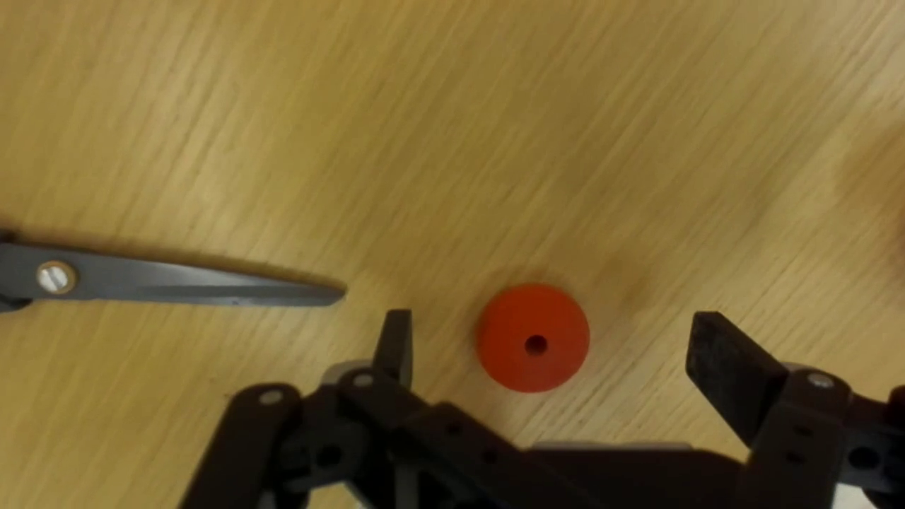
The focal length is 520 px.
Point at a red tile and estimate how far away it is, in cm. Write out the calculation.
Pixel: (532, 332)
Edge pixels: (474, 337), (590, 337)
Span in the image = 590 − 474 = 116 px
Actual span ≈ 3.7 cm
Distance = focal length × actual span ÷ span in the image = 520 × 3.7 ÷ 116 = 16.6 cm
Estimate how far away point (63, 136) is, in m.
0.149
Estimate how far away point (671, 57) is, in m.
0.151
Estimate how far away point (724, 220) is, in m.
0.168
